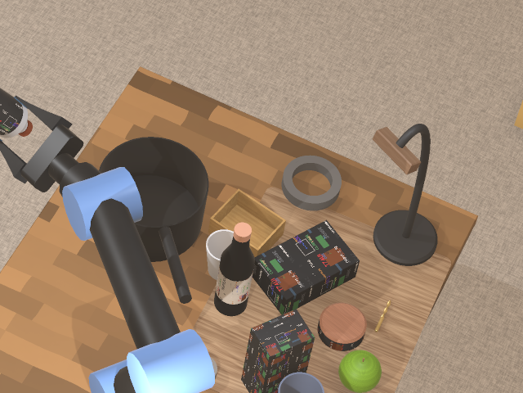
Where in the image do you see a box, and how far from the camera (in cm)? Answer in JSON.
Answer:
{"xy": [305, 268], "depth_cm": 350.1}

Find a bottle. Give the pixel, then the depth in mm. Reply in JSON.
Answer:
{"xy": [235, 273], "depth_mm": 3379}

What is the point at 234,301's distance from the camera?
3452 millimetres

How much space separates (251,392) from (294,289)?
20.6 centimetres

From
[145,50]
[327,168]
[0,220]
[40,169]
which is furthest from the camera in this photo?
[145,50]

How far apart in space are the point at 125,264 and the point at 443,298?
1.587 m

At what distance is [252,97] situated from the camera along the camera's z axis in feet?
15.610

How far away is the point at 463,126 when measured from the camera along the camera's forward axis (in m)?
4.776

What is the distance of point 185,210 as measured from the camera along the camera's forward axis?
3611mm

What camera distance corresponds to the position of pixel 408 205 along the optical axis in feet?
12.060

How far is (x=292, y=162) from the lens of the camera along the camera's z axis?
3.673 metres

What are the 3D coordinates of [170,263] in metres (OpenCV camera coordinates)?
(-0.158, 0.116, 3.395)

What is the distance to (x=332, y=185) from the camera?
11.982ft

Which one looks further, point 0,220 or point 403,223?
point 0,220

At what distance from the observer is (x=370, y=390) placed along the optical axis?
3.405 metres

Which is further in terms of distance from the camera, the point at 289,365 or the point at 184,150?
the point at 184,150

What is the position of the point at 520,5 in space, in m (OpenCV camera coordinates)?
(0.667, -0.490, 5.024)

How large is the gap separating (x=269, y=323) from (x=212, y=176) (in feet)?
1.536

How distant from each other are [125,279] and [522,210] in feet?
6.029
